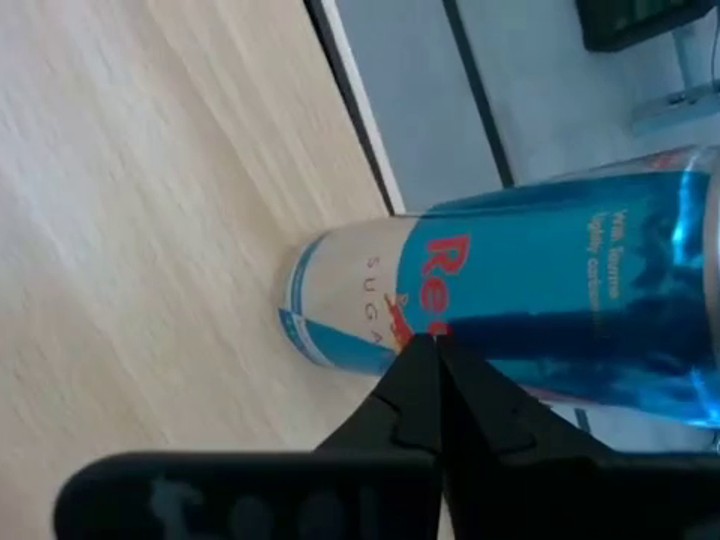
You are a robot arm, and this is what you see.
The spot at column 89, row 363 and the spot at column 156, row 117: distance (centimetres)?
7.7 cm

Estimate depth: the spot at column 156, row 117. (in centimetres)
15.7 cm

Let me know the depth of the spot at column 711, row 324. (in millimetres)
88 mm

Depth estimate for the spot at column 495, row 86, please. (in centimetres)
150.5 cm

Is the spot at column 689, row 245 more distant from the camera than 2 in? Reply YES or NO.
YES

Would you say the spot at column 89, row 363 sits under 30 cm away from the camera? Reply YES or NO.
YES

